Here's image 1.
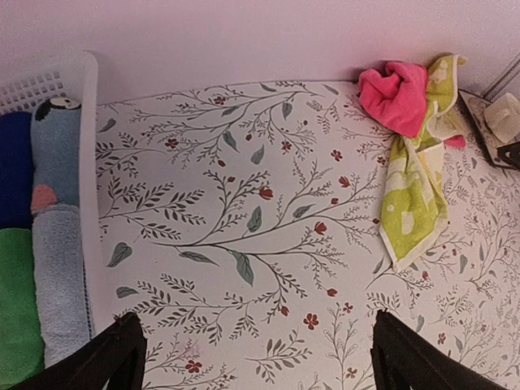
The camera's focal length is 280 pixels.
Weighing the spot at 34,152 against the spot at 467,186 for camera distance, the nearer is the spot at 34,152.
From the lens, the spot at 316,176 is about 33.9 centimetres away.
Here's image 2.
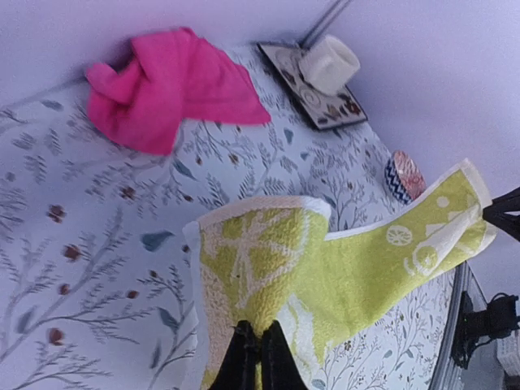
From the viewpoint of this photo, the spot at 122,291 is 21.1 centimetres away.
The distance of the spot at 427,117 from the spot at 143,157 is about 59.1 centimetres.
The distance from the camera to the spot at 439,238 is 23.4 centimetres.
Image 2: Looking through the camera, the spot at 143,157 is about 27.6 centimetres away.
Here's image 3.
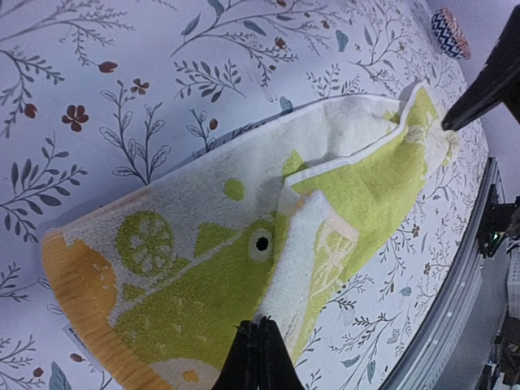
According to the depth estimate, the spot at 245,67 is 19.8 centimetres from the camera.
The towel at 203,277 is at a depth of 16.3 centimetres.
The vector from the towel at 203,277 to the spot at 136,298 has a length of 4.4 centimetres.
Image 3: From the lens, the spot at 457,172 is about 38.1 centimetres away.
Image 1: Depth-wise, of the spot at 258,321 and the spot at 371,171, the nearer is the spot at 258,321.
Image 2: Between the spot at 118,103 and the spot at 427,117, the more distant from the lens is the spot at 427,117.
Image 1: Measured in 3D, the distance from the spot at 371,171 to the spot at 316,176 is 8.7 centimetres.
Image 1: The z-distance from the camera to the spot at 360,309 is 27.8 centimetres.
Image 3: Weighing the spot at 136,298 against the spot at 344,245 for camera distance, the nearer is the spot at 136,298.
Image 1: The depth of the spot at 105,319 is 14.3 centimetres.
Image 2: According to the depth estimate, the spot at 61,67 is 23.1 centimetres from the camera.
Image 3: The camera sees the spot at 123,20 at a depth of 15.4 centimetres.
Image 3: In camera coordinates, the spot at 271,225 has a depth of 19.4 centimetres.
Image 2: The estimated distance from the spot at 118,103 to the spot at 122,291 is 17.5 centimetres.
